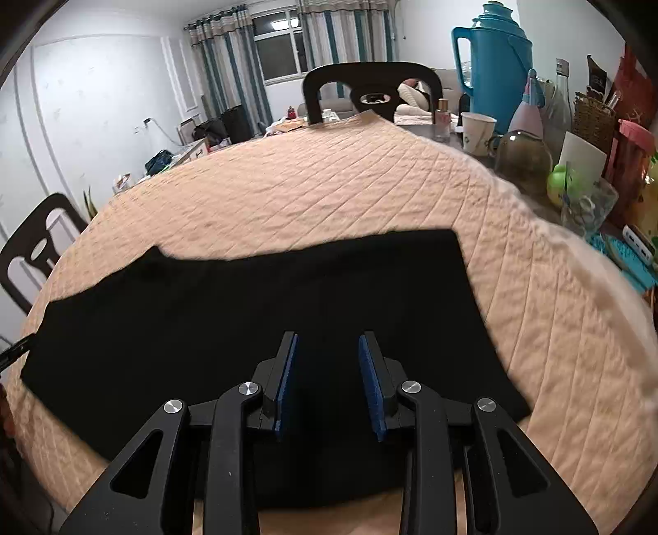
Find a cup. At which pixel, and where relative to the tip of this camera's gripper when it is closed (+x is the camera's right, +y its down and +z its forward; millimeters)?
(477,132), offset (271, -296, 213)

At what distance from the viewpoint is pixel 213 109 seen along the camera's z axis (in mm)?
3244

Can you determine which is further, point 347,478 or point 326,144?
point 326,144

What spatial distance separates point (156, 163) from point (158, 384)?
244.6cm

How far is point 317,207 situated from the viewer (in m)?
0.284

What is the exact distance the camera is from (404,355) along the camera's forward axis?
0.136m

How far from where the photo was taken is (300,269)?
0.637 feet

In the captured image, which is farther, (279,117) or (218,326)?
(279,117)

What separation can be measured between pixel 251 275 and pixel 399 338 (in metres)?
0.128

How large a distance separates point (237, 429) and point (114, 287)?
12.05 inches

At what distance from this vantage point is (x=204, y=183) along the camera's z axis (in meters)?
0.419

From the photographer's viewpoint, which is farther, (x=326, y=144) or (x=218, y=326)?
(x=326, y=144)

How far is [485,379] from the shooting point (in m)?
0.113

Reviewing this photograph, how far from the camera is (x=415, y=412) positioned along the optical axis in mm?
67

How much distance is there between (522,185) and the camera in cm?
29.0

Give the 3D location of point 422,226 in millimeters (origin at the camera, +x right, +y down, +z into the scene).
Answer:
(95, -49, 234)

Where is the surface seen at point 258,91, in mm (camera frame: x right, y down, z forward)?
(-1086, -2946, 3146)

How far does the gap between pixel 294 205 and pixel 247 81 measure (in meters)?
4.220

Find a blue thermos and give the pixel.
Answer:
(494,70)
